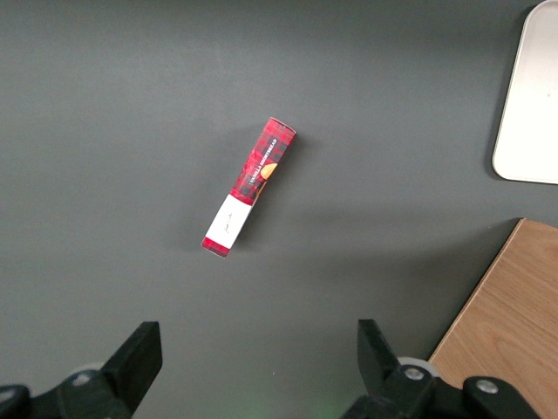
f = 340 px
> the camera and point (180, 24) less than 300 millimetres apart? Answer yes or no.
No
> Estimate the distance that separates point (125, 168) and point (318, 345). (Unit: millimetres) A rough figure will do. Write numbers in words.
Four hundred sixty millimetres
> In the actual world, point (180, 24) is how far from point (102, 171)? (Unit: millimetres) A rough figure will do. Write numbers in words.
Two hundred fifty-five millimetres
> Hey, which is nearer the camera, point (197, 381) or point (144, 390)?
Point (144, 390)
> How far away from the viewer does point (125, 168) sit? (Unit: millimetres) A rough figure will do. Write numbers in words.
Five hundred thirty-nine millimetres
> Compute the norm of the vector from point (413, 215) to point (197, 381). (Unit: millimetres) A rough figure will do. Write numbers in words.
Five hundred seven millimetres
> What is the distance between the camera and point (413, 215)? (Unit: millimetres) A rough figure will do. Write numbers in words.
Five hundred sixty-four millimetres
